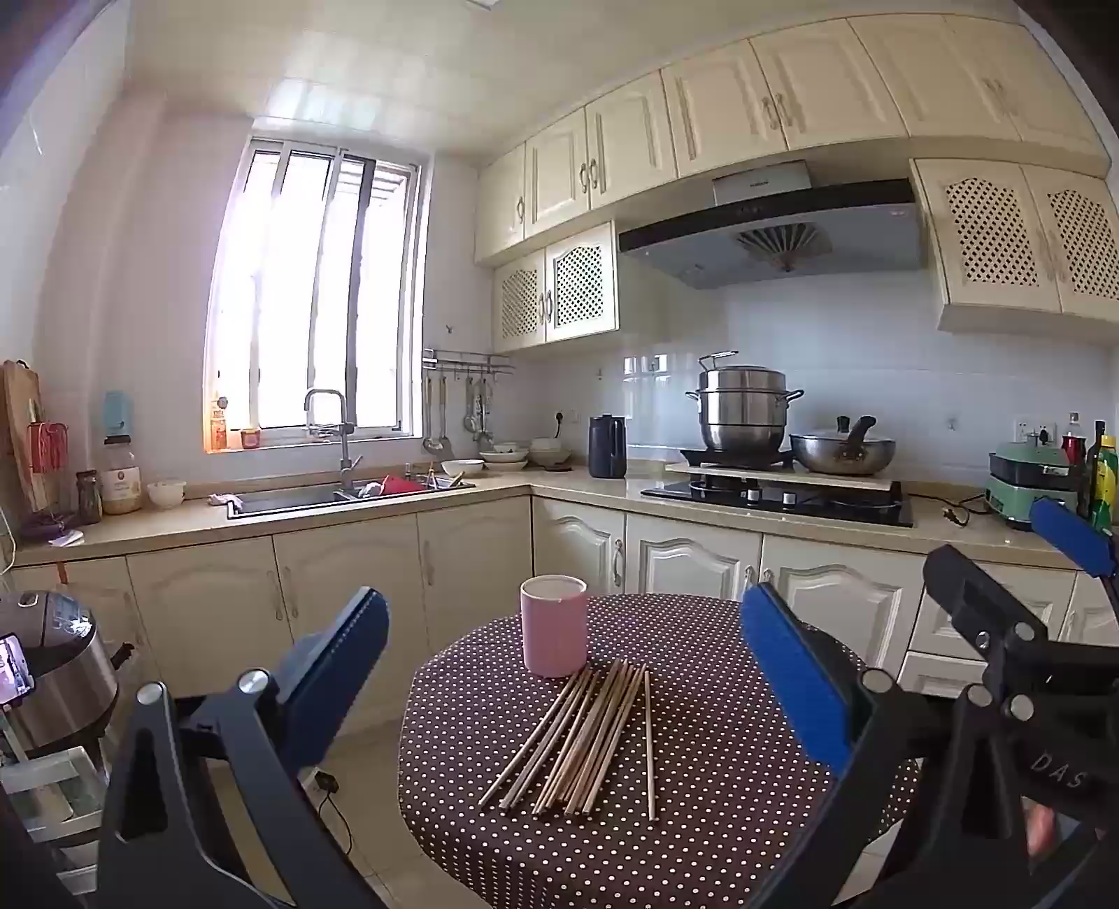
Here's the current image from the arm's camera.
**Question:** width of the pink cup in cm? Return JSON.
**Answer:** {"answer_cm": 7.9}

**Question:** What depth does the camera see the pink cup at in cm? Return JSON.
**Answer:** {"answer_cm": 48.7}

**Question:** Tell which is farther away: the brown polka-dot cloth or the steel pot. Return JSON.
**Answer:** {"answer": "steel pot"}

